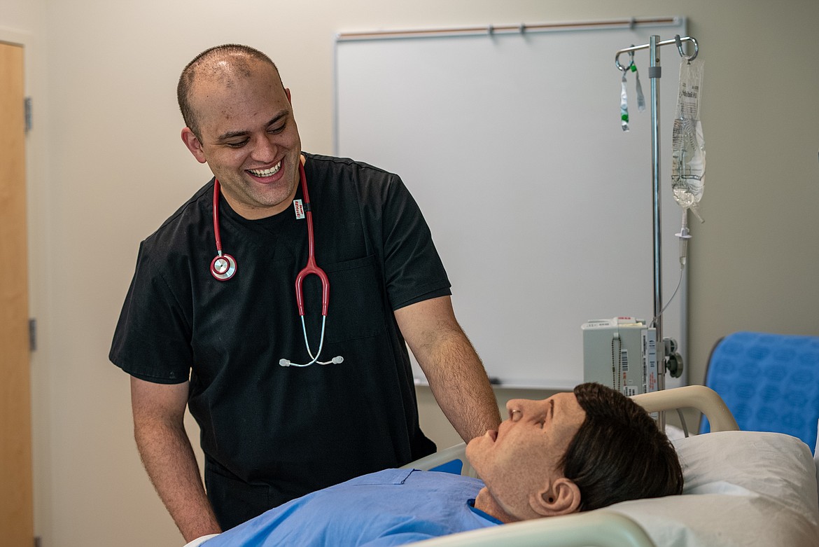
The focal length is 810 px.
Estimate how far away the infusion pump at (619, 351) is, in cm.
210.7
